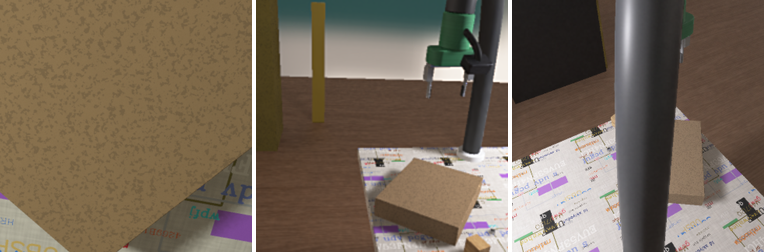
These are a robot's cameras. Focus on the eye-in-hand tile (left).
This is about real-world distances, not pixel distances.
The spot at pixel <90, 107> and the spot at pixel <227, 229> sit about 17cm from each other.
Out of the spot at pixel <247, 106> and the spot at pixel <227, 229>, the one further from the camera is the spot at pixel <227, 229>.
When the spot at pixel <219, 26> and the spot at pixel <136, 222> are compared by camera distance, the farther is the spot at pixel <136, 222>.
